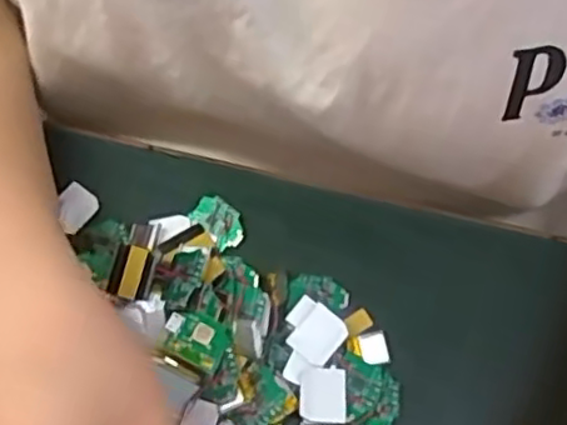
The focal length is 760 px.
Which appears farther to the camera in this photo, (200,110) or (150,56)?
(200,110)

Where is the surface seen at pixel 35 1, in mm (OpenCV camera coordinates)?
(-87, -74, 268)

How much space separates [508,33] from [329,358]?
0.494ft

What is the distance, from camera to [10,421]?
0.215m

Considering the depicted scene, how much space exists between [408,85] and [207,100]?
0.086m

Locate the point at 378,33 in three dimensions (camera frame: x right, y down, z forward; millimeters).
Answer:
(29, -54, 230)

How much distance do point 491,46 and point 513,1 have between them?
16mm

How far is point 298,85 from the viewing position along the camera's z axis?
10.02 inches

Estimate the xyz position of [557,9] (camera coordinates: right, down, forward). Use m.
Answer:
(0.078, -0.058, 0.214)

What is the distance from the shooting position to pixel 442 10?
218mm

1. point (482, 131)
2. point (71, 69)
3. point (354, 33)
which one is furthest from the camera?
point (71, 69)

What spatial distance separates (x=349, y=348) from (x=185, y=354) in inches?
2.66

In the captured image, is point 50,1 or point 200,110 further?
point 200,110

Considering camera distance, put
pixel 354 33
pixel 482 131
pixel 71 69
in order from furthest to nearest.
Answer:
1. pixel 71 69
2. pixel 482 131
3. pixel 354 33

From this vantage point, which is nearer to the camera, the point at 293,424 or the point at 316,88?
the point at 316,88

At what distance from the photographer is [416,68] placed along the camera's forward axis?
23.5 cm

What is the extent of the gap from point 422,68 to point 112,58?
0.376 ft

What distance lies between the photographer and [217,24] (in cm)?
24.3

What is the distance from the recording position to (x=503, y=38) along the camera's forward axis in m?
0.223

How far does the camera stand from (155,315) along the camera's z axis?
32.0 centimetres

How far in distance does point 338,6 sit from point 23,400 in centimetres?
14.7

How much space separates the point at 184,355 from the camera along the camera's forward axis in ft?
0.974

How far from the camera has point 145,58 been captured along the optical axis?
0.889 feet
